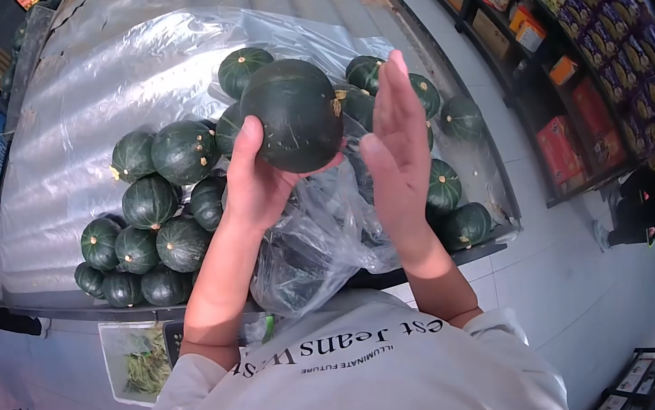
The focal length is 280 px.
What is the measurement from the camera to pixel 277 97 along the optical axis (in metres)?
0.18

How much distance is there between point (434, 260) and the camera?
0.854 feet

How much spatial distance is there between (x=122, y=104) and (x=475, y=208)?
2.115 ft

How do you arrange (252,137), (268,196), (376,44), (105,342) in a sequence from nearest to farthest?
1. (252,137)
2. (268,196)
3. (376,44)
4. (105,342)

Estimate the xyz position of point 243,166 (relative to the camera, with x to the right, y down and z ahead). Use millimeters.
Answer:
(-61, -28, 196)

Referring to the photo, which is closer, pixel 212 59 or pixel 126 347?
pixel 212 59

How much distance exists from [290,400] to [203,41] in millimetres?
530

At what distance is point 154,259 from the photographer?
1.260 feet

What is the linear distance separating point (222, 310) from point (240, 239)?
10.9 centimetres

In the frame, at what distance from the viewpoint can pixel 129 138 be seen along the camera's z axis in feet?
1.12

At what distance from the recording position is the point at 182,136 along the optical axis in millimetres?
340

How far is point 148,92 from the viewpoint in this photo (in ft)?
1.29

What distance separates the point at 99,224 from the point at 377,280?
0.53m

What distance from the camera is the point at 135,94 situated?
0.39 metres

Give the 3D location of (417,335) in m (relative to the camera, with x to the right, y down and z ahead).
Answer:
(0.096, 0.129, 0.252)

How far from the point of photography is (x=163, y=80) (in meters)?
0.39

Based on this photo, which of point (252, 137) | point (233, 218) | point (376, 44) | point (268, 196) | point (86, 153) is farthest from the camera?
point (376, 44)

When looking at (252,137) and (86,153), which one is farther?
(86,153)

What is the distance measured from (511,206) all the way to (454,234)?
183mm

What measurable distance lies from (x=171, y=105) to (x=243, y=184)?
321 mm

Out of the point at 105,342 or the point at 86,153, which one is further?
the point at 105,342

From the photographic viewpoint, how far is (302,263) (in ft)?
0.95

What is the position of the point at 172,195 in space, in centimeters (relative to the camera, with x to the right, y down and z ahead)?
(-23.5, -1.6, 37.7)
